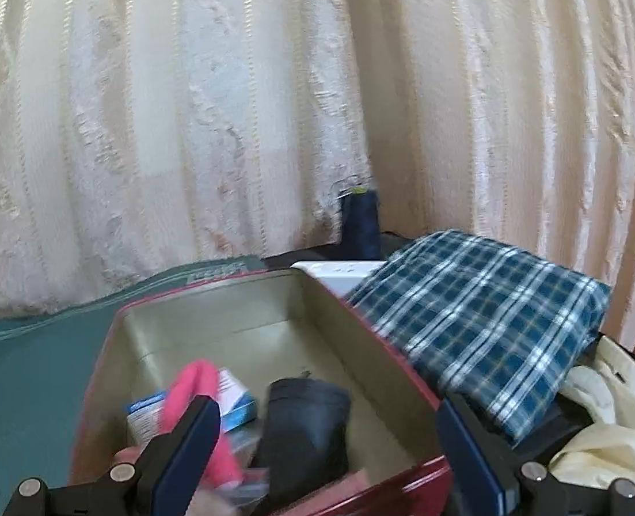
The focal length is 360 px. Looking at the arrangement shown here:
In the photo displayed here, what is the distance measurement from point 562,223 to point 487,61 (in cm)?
38.2

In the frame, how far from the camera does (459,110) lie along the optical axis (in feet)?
1.359

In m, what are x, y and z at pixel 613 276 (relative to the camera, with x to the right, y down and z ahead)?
(0.895, 0.019, 0.792)

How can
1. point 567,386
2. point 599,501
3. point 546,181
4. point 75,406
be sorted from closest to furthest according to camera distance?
1. point 599,501
2. point 567,386
3. point 75,406
4. point 546,181

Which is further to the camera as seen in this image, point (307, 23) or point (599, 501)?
point (307, 23)

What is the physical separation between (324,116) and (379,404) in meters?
0.394

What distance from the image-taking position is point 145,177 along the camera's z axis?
0.433 meters

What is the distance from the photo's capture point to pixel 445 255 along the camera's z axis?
294mm

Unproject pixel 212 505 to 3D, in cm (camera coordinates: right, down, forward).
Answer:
(-4.8, 10.7, 12.3)

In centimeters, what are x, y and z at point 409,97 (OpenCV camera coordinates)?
(12.6, -23.1, 45.5)

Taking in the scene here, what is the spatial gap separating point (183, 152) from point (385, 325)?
35.7 centimetres

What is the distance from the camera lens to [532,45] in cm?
45.3

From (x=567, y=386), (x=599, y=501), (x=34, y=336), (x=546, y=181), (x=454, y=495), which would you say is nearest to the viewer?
(x=599, y=501)

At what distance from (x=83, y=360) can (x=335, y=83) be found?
1.532 feet

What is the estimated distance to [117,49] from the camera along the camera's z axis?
1.114ft

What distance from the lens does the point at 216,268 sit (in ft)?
1.536

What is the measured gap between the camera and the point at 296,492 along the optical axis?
137mm

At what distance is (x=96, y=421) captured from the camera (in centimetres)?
16.3

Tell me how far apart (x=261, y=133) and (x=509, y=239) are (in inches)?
18.96

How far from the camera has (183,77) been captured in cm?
40.6

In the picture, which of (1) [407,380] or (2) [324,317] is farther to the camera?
(2) [324,317]

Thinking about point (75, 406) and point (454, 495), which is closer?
point (454, 495)

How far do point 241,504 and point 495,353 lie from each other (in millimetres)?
168
